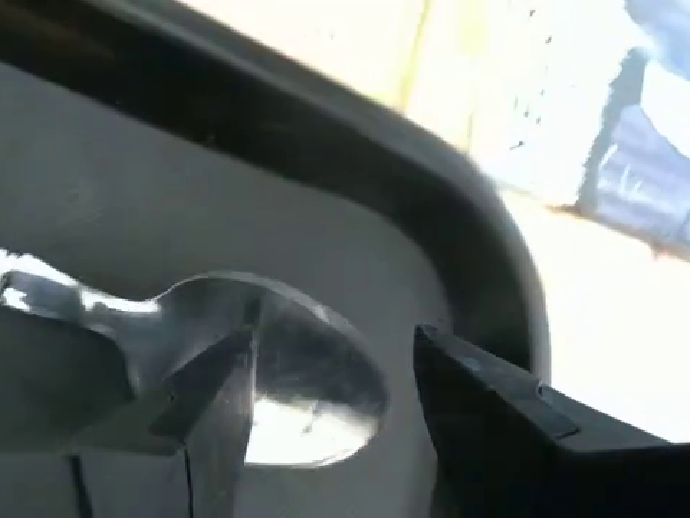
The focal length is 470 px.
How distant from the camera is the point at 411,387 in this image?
0.14 metres

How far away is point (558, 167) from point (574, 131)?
0.02 m

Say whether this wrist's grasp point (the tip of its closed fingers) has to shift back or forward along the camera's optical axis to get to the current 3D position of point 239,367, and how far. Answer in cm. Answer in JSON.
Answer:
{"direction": "back", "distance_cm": 2.8}

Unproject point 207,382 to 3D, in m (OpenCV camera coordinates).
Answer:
(-0.022, 0.020, 0.073)

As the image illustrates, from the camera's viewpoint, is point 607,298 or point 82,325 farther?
point 607,298

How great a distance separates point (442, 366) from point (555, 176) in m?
0.12

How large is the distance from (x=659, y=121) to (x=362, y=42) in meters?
0.15

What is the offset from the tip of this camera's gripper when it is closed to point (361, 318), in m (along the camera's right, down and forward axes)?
(0.005, -0.002, 0.024)

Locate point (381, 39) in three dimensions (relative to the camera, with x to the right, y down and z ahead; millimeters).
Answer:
(11, -70, 149)

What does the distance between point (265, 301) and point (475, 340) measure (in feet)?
0.24

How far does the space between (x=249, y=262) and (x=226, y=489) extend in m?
0.06

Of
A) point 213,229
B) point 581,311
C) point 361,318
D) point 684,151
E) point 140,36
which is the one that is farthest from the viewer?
point 684,151

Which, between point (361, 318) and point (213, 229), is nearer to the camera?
point (213, 229)

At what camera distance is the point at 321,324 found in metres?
0.12

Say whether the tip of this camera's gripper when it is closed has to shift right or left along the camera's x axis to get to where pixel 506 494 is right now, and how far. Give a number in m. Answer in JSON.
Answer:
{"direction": "right", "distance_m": 0.024}

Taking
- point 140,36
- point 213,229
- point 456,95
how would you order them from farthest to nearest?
point 456,95 → point 213,229 → point 140,36

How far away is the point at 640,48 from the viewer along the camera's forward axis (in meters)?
0.21

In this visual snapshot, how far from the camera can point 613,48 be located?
200 mm

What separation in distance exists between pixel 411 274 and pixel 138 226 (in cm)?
8.0

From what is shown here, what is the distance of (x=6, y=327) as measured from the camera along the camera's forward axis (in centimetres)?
8.9

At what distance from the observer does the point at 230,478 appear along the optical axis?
0.258ft

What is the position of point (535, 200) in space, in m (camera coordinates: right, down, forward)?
(0.069, -0.021, 0.177)

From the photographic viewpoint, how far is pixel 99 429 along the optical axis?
0.191 ft

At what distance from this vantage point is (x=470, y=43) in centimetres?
16.8

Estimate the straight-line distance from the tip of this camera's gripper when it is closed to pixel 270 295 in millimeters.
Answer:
20

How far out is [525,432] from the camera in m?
0.06
